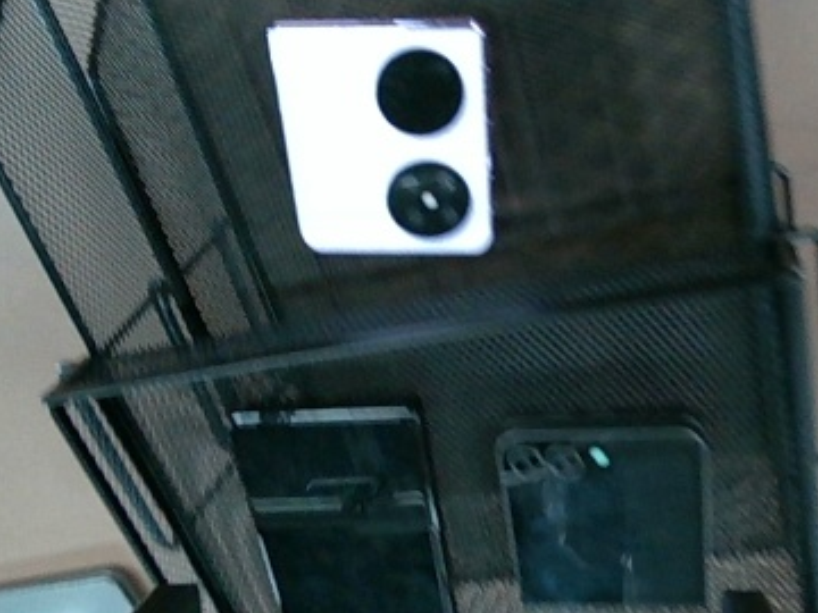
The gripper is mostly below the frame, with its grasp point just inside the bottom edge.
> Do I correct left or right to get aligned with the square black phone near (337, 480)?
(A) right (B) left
B
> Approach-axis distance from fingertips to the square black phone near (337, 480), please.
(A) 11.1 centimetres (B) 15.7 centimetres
B
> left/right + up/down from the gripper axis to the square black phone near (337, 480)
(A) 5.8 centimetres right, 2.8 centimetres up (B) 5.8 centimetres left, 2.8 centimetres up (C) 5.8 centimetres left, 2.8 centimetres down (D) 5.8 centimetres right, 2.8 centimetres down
C
